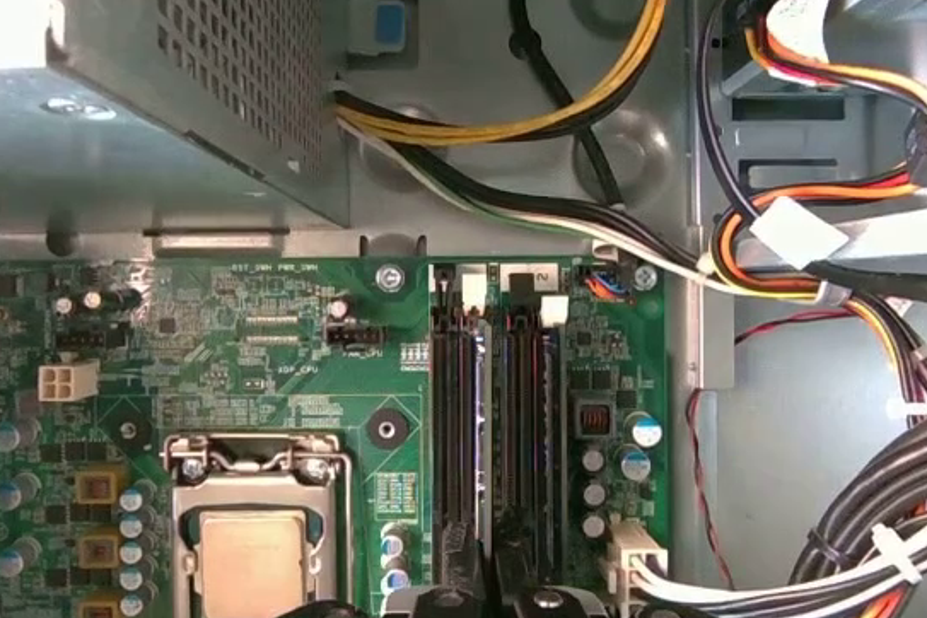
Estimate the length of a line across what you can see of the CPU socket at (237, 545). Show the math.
True size ~ 5.0 cm
Edges: (172, 549), (351, 539)
Apparent size = sqrt((351 - 172)**2 + (549 - 539)**2) = 179 px
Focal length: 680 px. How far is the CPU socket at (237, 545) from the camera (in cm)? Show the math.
Distance = focal length * true size / apparent size = 680 * 5.0 / 179 = 19.0 cm
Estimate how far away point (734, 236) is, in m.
0.168
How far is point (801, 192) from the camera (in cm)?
14.7
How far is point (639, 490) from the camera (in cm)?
18.7
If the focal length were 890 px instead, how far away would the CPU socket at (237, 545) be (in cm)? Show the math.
Distance = focal length * true size / apparent size = 890 * 5.0 / 179 = 24.9 cm
